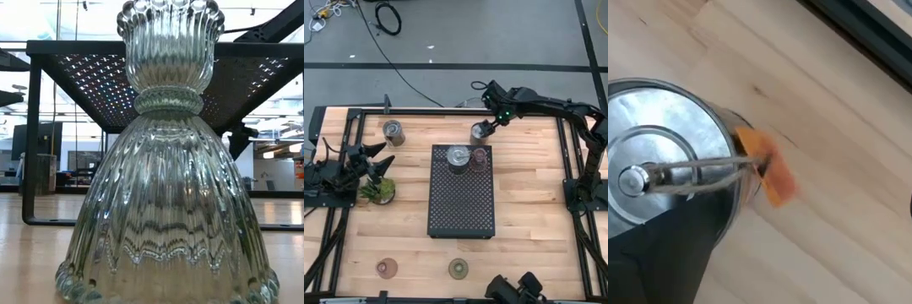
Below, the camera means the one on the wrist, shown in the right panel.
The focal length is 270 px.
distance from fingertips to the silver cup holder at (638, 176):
7cm
